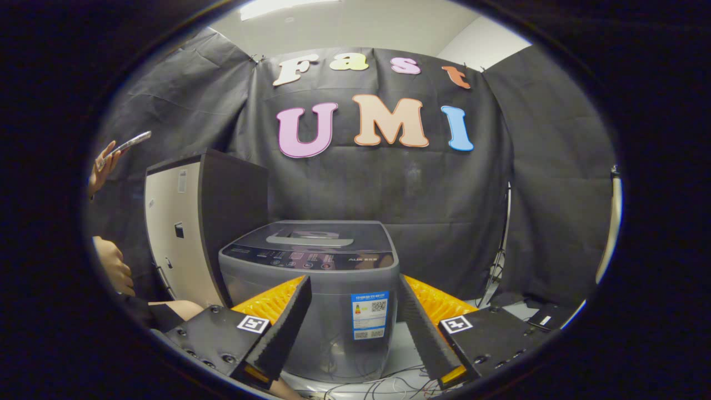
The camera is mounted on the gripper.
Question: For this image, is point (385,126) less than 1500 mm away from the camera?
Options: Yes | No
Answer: Yes

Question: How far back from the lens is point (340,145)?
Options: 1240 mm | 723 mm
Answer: 723 mm

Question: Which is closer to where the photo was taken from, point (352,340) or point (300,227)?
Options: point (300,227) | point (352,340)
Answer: point (352,340)

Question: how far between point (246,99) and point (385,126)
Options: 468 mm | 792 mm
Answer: 792 mm

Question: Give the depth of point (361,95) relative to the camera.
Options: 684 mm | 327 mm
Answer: 684 mm

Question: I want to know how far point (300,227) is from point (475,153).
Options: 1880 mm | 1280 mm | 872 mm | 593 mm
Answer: 872 mm

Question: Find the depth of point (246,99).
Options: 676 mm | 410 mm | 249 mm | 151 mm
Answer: 676 mm

